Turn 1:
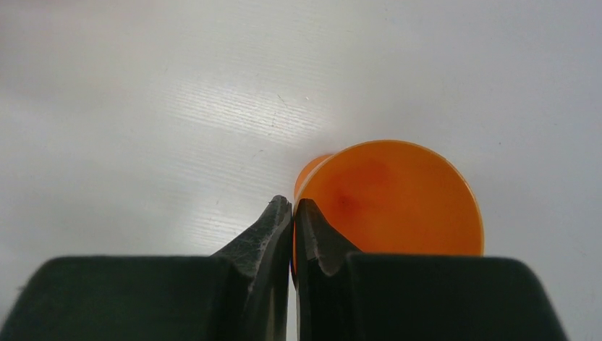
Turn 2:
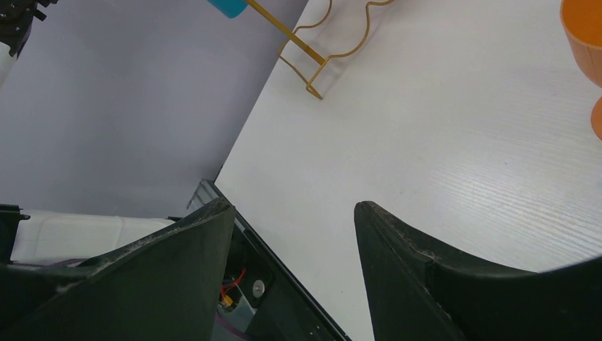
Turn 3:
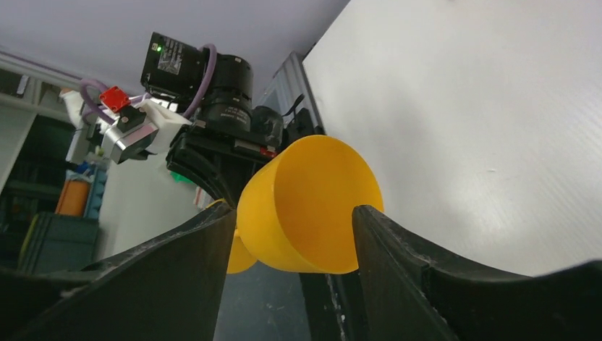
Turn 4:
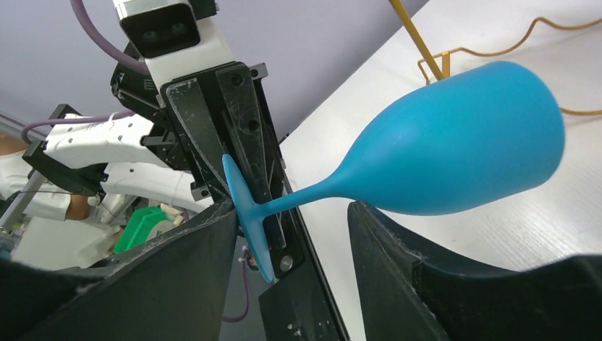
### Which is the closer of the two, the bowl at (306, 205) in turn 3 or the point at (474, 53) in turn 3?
The bowl at (306, 205) in turn 3.

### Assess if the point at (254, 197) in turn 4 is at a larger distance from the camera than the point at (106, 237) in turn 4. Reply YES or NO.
NO.

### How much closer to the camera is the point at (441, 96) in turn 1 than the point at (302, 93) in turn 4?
0.493 m.

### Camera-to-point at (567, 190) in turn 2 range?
0.293 m.

